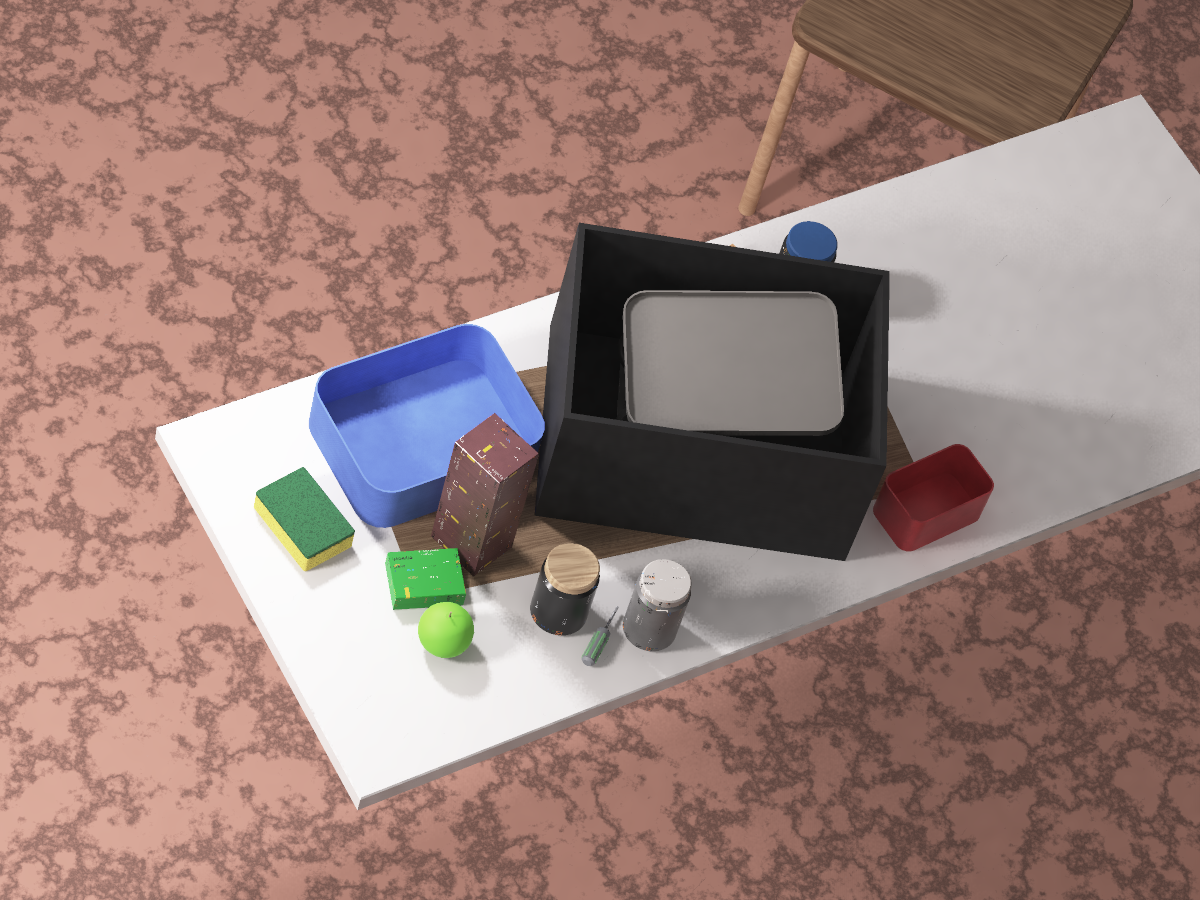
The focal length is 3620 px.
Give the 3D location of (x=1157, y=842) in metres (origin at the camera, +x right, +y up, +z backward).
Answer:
(0.837, -0.589, -5.429)

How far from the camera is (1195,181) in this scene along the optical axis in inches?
198.79

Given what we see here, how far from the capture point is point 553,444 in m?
4.437

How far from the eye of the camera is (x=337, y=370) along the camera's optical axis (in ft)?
14.843

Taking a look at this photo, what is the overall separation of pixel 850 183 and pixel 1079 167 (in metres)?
1.046

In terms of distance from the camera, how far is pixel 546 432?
4548mm

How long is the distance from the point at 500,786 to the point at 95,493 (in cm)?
76.4

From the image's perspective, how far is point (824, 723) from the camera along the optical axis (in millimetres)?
5442

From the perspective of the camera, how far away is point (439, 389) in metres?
4.621

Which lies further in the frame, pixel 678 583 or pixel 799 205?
pixel 799 205

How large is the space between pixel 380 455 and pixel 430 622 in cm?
28.3

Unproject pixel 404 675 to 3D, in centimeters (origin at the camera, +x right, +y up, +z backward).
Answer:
(-23.7, -27.3, -438.1)

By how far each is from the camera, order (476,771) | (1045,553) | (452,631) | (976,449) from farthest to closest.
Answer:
1. (1045,553)
2. (476,771)
3. (976,449)
4. (452,631)

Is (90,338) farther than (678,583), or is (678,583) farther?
(90,338)

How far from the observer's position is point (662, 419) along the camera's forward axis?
14.634ft

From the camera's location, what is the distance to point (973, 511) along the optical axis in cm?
462.2

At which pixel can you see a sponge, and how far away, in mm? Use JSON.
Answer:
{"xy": [304, 519], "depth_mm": 4437}

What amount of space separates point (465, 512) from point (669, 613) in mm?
277

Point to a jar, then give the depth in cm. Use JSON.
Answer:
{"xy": [657, 605], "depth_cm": 437.4}
